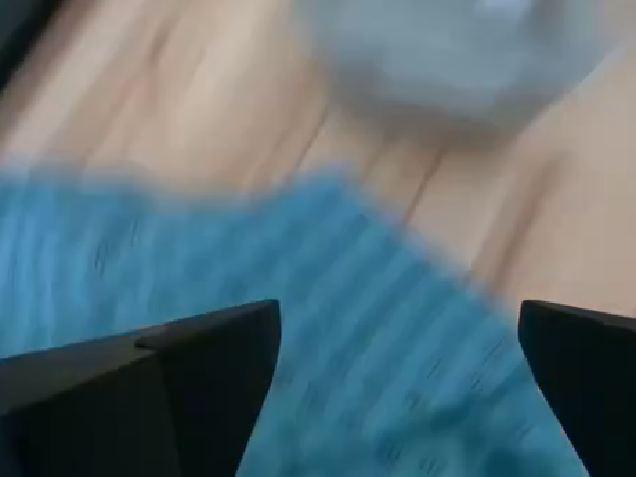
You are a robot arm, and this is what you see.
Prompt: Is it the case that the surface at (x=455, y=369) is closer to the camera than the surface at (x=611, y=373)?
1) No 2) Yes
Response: 1) No

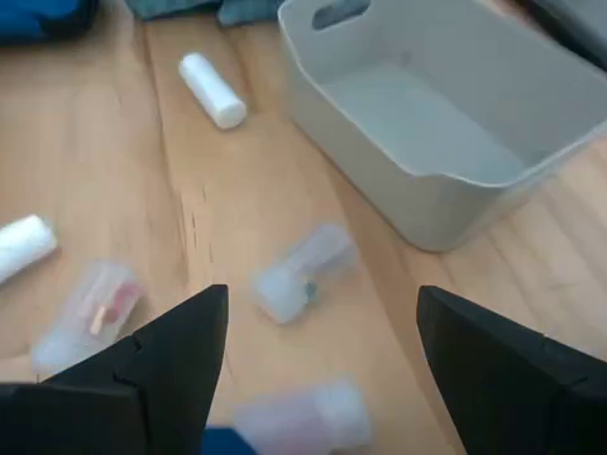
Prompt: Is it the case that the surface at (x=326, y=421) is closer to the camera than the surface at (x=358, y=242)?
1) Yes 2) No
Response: 1) Yes

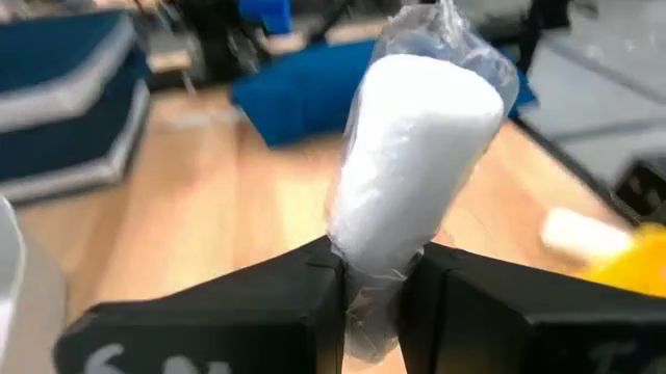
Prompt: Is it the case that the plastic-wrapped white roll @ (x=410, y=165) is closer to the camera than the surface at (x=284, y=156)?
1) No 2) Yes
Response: 2) Yes

